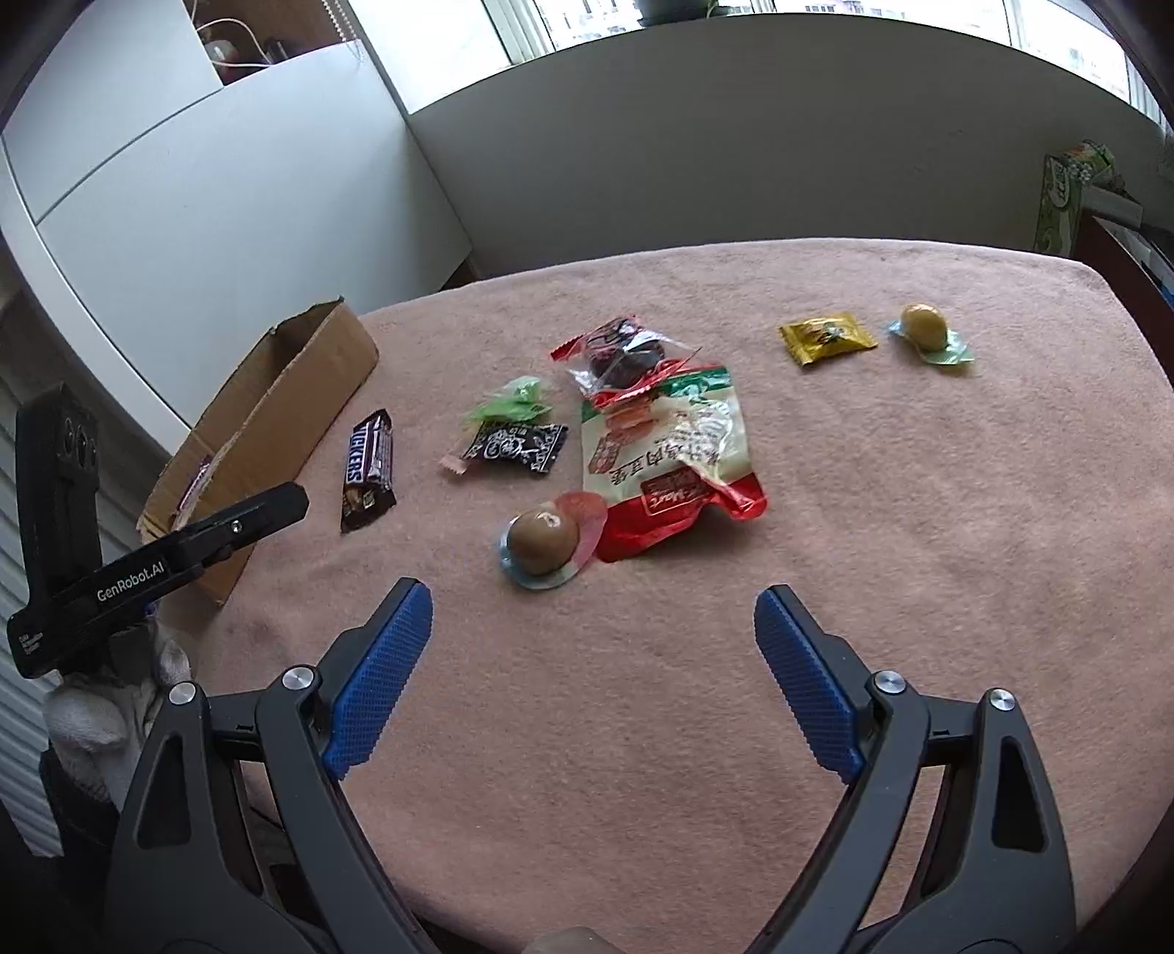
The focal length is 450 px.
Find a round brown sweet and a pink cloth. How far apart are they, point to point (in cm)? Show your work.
Round brown sweet: at (544, 538), depth ≈ 17.4 cm
Pink cloth: at (593, 750), depth ≈ 13.0 cm
Difference in the image plane ≈ 7.0 cm
Depth difference = 17.4 − 13.0 = 4.4 cm
Total distance = √(difference in the image plane² + depth difference²) = √(7.0² + 4.4²) = 8.3 cm
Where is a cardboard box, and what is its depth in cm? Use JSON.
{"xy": [254, 439], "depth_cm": 25.4}
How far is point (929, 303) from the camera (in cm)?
19.9
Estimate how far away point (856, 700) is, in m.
0.063
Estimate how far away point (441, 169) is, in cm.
67.8
